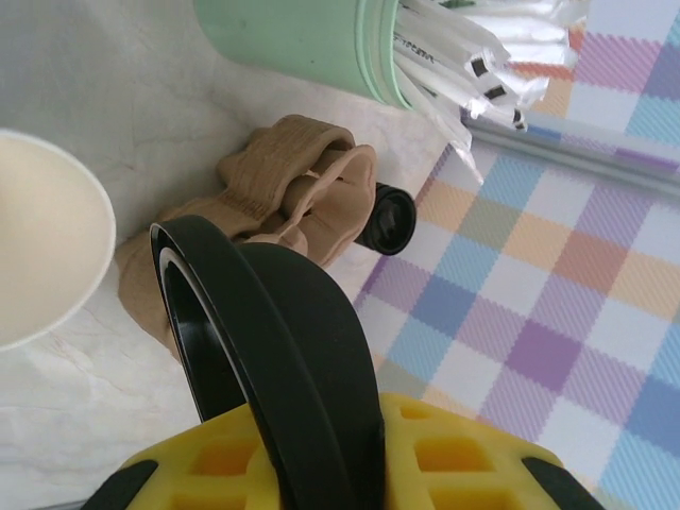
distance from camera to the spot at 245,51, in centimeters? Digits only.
28.7
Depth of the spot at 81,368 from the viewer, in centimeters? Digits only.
32.7
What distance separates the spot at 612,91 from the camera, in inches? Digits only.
23.1
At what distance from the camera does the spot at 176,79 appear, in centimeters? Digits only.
29.3
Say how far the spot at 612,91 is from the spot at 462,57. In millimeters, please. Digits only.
556
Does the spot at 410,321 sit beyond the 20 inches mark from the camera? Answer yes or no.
yes
